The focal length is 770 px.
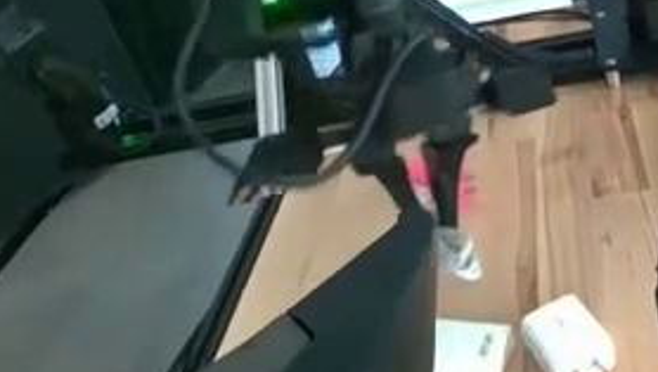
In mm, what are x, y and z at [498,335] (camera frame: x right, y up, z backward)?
(104, -91, -468)

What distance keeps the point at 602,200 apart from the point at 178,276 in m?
1.701

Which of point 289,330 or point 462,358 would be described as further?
point 462,358

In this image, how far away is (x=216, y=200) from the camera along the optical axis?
7.808ft

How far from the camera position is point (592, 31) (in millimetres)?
727

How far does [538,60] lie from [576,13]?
0.123 meters

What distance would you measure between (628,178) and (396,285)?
52.9 centimetres

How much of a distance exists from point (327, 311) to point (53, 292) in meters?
2.313

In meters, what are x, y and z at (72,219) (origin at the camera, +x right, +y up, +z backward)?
(-0.763, -0.092, -2.565)

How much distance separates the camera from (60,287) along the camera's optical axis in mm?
2275

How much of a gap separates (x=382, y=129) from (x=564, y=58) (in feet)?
1.155

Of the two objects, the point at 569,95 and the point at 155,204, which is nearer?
the point at 569,95

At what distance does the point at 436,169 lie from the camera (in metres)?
0.455

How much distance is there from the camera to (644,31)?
676mm

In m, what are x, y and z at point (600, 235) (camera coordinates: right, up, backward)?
(0.192, -0.036, -0.527)

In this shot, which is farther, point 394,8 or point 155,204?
point 155,204

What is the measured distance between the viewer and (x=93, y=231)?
2468mm

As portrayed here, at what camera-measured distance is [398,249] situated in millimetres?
94

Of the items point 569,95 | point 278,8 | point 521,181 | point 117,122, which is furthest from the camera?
point 117,122

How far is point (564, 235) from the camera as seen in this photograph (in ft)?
1.771

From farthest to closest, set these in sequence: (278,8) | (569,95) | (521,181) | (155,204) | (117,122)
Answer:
1. (155,204)
2. (117,122)
3. (569,95)
4. (521,181)
5. (278,8)

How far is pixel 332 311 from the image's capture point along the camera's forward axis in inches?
3.09

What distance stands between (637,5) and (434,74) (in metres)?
0.347
